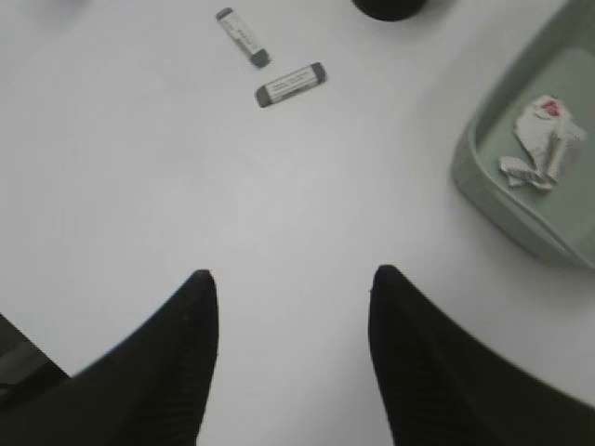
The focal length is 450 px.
Question: Guess how far the point at x=550, y=152 is from the lens.
Answer: roughly 14.8 inches

Question: How far does the waste paper at x=542, y=142 lie from the point of view of this shot?
Answer: roughly 15.0 inches

Question: Looking at this photo, would you say the point at x=66, y=50 is nearer to the camera than the basket at x=501, y=204? (yes/no)
Answer: no

Question: The basket at x=501, y=204 is how far from the waste paper at x=542, y=142?
Answer: roughly 4.1 inches

Question: Give the 3D distance separating the point at x=66, y=50 and the point at x=472, y=343.
Answer: roughly 17.6 inches

